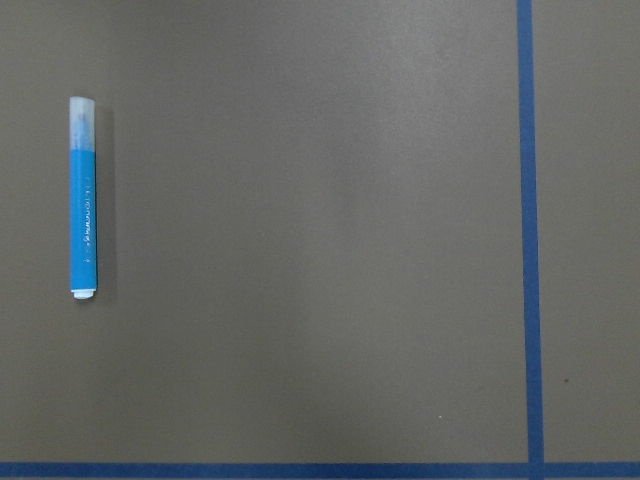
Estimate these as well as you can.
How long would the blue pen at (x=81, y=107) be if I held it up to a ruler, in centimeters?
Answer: Approx. 13.3 cm.
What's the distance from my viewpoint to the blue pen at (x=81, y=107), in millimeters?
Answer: Approx. 307 mm.
